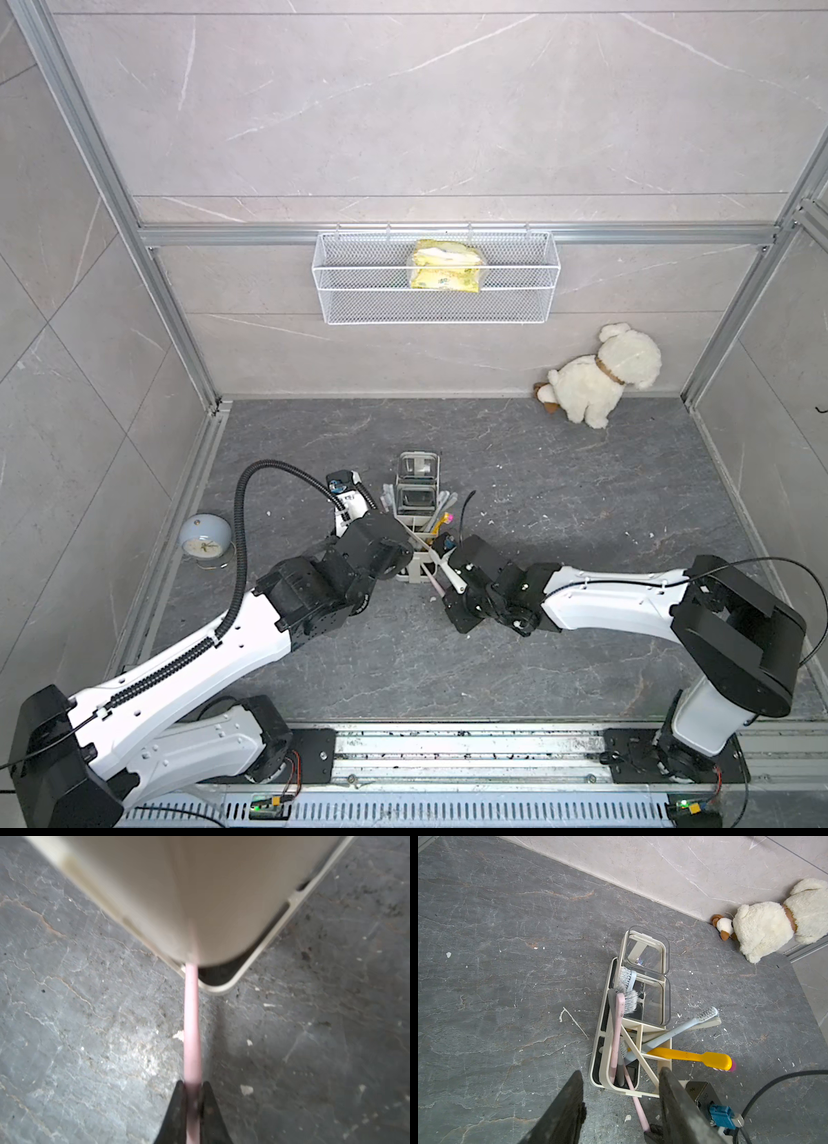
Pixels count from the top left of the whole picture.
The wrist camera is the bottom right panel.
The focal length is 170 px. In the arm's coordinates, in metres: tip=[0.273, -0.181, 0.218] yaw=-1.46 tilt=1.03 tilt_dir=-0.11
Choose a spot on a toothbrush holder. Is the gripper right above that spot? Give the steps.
Toothbrush holder: at (597, 1049)
Going straight down, the gripper lands at: (575, 1086)
Offset right in the image ≈ 0.028 m
Offset up in the image ≈ 0.050 m
Image right, in the arm's axes = (cos(yaw), sin(yaw)) = (cos(-1.46), sin(-1.46)) = (0.111, -0.994)
Image up, in the arm's axes = (-sin(yaw), cos(yaw)) = (0.994, 0.111)
Move = offset right × image right + offset up × image up = 0.028 × (0.111, -0.994) + 0.050 × (0.994, 0.111) = (0.053, -0.022) m
Target = tip + move = (0.273, -0.181) + (0.053, -0.022) = (0.326, -0.203) m
Length of the move = √(0.053² + (-0.022)²) = 0.057 m
Lined up (within 0.02 m)? 0.057 ≥ 0.02, so no
